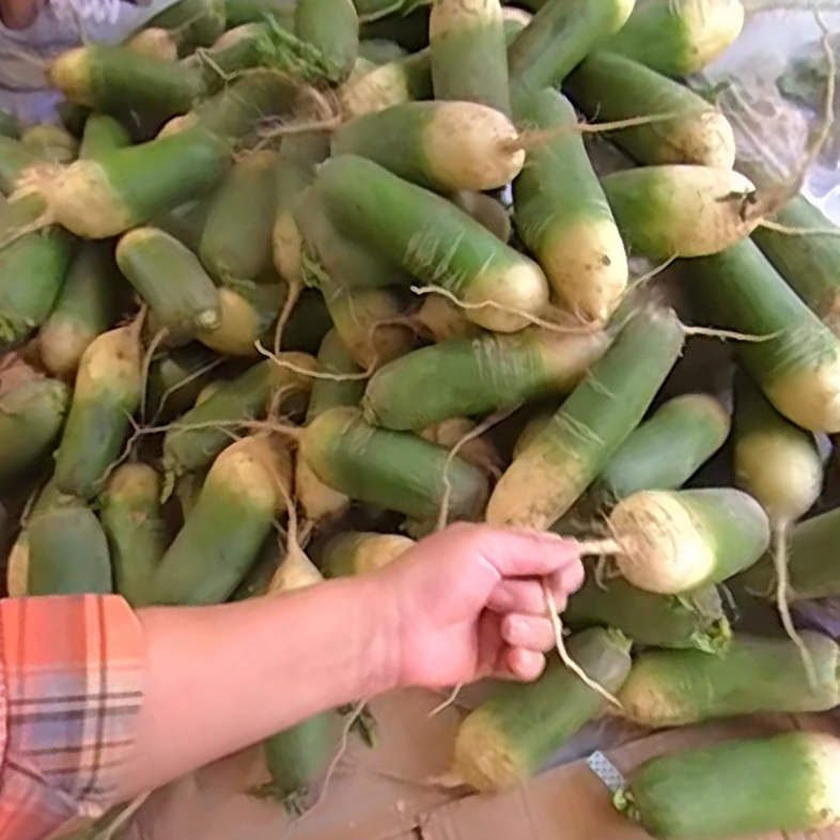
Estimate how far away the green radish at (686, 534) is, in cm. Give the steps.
Edges: (603, 544), (770, 538)
Physical size ≈ 10.4 cm
Size in pixels = √((770 - 603)² + (544 - 538)²) = 167 px
Focal length ≈ 790 px
Distance from the camera = focal length × physical size / size in pixels = 790 × 10.4 / 167 = 49.2 cm
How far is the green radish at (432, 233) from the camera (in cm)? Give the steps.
Edges: (320, 165), (541, 315)
Physical size ≈ 17.7 cm
Size in pixels = √((541 - 320)² + (315 - 165)²) = 267 px
Distance from the camera = focal length × physical size / size in pixels = 790 × 17.7 / 267 = 52.4 cm
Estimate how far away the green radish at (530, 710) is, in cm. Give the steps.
Edges: (459, 780), (621, 632)
Physical size ≈ 15.2 cm
Size in pixels = √((621 - 459)² + (780 - 632)²) = 219 px
Distance from the camera = focal length × physical size / size in pixels = 790 × 15.2 / 219 = 54.8 cm
